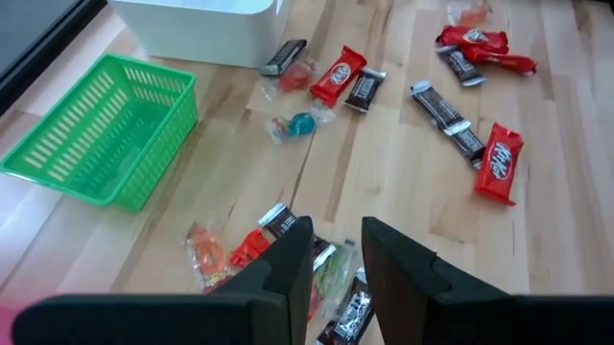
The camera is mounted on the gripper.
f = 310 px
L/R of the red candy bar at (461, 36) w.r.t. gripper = right
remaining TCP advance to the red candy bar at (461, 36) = 0.341 metres
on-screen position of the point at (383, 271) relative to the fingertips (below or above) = below
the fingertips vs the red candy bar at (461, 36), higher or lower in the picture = lower
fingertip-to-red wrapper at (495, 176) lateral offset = right 0.173 metres
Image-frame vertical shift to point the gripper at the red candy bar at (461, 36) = up
